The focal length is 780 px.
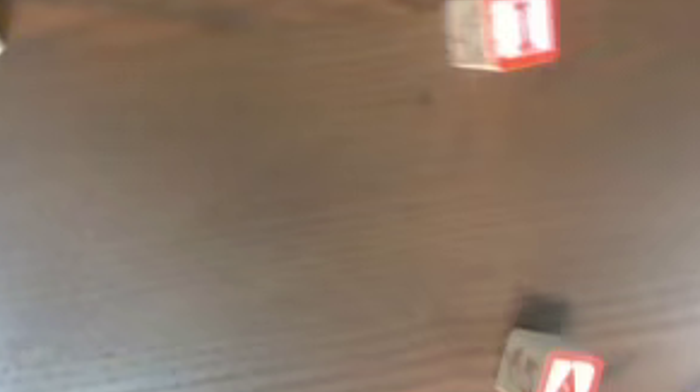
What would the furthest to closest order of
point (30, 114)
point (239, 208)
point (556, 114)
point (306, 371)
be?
point (556, 114) > point (306, 371) > point (239, 208) > point (30, 114)

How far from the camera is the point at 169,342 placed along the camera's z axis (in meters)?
0.311

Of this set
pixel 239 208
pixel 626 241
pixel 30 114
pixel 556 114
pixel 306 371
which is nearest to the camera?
pixel 30 114

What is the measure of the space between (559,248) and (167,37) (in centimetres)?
20.9

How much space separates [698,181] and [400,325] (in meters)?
0.172

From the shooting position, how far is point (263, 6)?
298mm

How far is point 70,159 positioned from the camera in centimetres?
28.0

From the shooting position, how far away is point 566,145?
0.371 m

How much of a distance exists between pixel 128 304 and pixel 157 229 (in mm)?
32

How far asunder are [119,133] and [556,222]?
0.207 metres

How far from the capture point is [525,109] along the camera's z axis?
14.08 inches

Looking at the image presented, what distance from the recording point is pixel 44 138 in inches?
10.81

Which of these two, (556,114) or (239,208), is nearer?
(239,208)

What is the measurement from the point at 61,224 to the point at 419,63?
0.159 m

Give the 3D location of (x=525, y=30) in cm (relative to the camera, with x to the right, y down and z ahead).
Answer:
(6.8, -6.5, 31.3)

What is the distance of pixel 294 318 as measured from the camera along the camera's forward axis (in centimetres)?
33.2

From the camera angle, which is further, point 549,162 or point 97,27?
point 549,162

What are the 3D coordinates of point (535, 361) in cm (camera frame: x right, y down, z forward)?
(8.0, 7.3, 35.9)

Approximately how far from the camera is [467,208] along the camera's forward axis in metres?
0.356

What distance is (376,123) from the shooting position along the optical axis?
1.079 ft

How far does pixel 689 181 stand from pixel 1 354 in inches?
12.93

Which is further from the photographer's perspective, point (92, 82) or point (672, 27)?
point (672, 27)

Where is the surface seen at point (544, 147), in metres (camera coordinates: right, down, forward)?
(0.087, -0.022, 0.366)
